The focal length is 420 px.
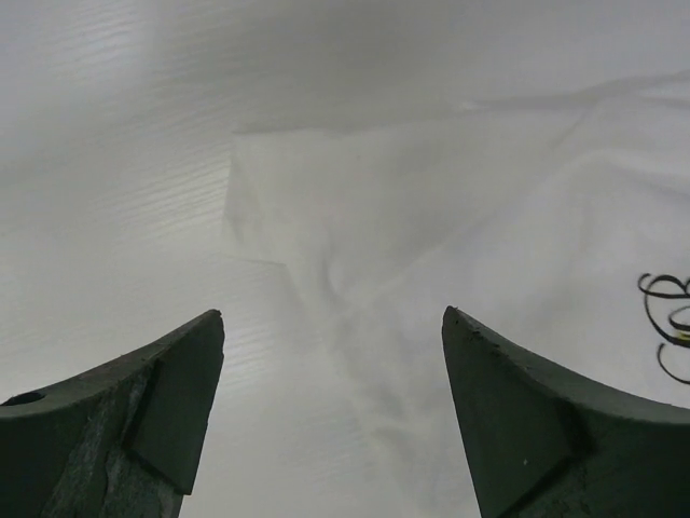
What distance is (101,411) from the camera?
0.071 metres

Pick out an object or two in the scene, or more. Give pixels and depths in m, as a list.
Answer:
- shirt (453, 270): 0.250 m

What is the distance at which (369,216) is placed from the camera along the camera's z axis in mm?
242

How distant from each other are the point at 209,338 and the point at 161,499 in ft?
0.152

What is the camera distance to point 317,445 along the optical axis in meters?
0.271

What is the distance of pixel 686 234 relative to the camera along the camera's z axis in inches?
9.92

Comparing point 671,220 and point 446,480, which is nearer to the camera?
point 671,220

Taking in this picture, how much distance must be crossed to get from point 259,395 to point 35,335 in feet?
0.458

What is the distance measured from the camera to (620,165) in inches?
9.53

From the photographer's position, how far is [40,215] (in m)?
0.237

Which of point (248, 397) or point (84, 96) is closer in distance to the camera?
point (84, 96)

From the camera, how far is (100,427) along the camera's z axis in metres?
0.071

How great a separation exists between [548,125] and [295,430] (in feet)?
0.775

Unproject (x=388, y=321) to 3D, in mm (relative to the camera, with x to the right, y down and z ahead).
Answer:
(26, 35, 255)

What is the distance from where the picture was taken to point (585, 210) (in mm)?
246

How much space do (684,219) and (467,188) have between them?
0.441 ft

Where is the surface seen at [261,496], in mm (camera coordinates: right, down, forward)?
(-55, 155, 277)

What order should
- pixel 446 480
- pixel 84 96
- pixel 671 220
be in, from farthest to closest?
pixel 446 480, pixel 671 220, pixel 84 96
